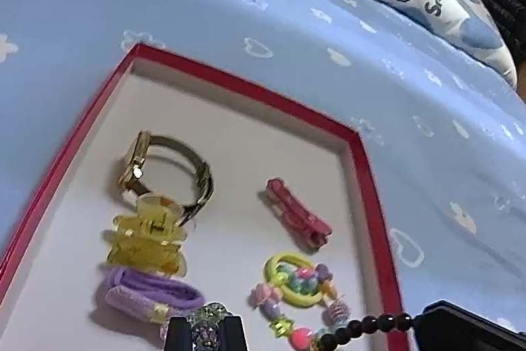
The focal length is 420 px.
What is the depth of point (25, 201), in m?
0.217
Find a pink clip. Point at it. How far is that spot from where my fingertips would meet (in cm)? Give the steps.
Where the fingertips would meet: at (203, 333), depth ≈ 13.1 cm
Pink clip: at (313, 232), depth ≈ 27.0 cm
Forward = object depth - fingertip depth = 27.0 - 13.1 = 13.9 cm
Right of the fingertips ≈ 7.2 cm
Down from the fingertips ≈ -2.9 cm
Straight-line distance = sqrt(forward^2 + right^2 + down^2) = sqrt(13.9^2 + 7.2^2 + (-2.9)^2) = 15.9 cm
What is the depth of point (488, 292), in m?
0.335
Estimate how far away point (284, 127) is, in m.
0.355
